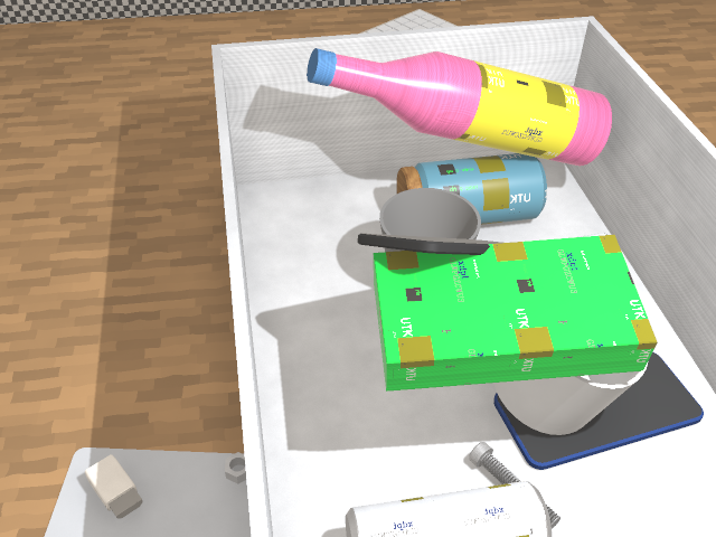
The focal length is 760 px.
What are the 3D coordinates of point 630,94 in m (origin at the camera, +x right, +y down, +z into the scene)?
(0.261, -0.167, 0.729)

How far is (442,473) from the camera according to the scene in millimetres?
587

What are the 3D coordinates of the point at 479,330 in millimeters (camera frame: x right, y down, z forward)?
(81, 42, 507)

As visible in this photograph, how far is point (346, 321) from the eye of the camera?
0.703 meters

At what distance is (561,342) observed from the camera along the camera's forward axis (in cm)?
50.0

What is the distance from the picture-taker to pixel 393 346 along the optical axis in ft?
1.644

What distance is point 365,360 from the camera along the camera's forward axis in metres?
0.669

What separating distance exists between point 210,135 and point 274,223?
0.196 meters

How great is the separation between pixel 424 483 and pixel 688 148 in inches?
14.10

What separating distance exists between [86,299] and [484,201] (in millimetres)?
403

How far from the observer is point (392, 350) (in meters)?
0.499

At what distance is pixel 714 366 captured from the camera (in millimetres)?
644

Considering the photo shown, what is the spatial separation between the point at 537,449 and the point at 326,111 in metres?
0.418

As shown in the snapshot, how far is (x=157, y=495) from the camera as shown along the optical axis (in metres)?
0.572

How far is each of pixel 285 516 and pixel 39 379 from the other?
25.7cm

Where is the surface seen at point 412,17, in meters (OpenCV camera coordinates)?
(0.082, -0.380, 1.146)

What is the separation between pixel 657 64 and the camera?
108.0cm

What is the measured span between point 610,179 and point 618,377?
269 millimetres
